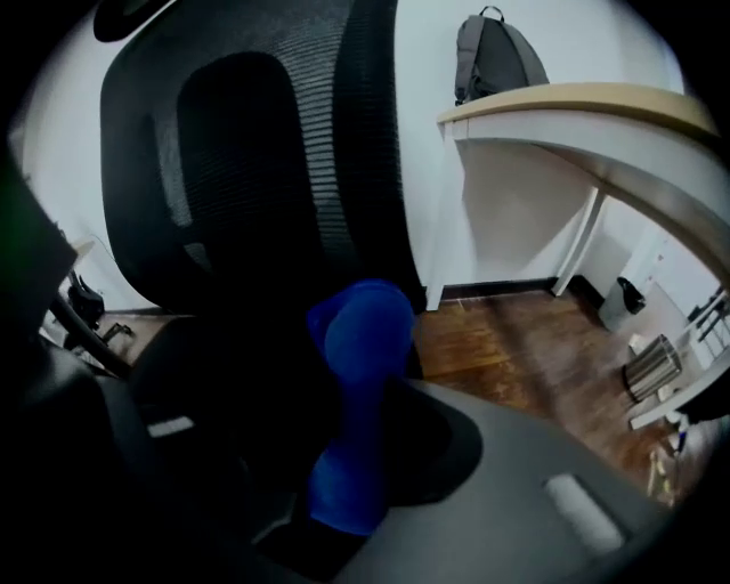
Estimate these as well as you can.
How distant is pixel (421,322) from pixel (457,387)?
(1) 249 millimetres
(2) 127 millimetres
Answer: (1)
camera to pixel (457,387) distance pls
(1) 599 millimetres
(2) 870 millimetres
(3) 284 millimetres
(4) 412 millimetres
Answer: (4)
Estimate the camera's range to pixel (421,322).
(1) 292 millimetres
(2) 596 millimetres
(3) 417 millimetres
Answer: (2)
